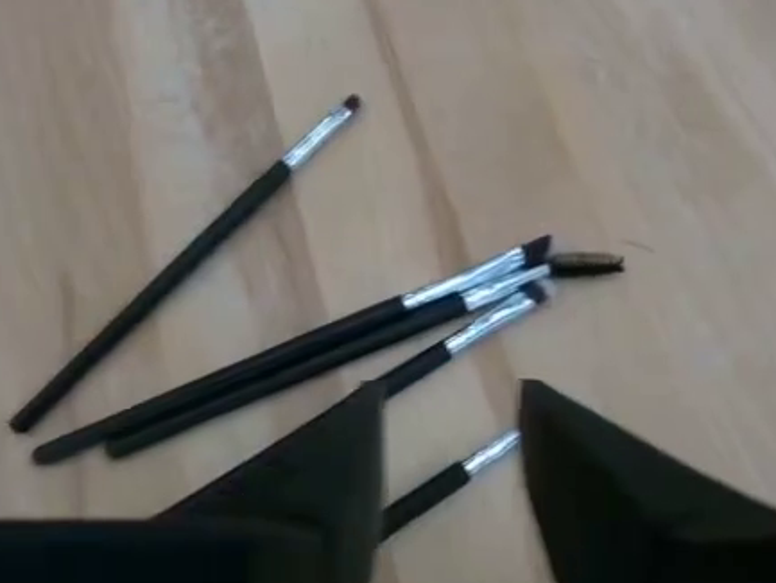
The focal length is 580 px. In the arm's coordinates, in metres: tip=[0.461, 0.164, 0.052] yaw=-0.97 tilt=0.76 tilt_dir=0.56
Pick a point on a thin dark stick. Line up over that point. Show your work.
Thin dark stick: at (258, 192)
Going straight down, the gripper lands at: (424, 447)
Gap right in the image ≈ -0.049 m
Gap up in the image ≈ 0.074 m
Image right, in the arm's axes = (cos(yaw), sin(yaw)) = (cos(-0.97), sin(-0.97)) = (0.565, -0.825)
Image up, in the arm's axes = (-sin(yaw), cos(yaw)) = (0.825, 0.565)
Move = gap right × image right + gap up × image up = -0.049 × (0.565, -0.825) + 0.074 × (0.825, 0.565) = (0.033, 0.082) m
Goal = tip + move = (0.461, 0.164) + (0.033, 0.082) = (0.494, 0.246) m
Length of the move = √(0.033² + 0.082²) = 0.088 m
Lined up already (within 0.02 m)? 0.088 ≥ 0.02, so no
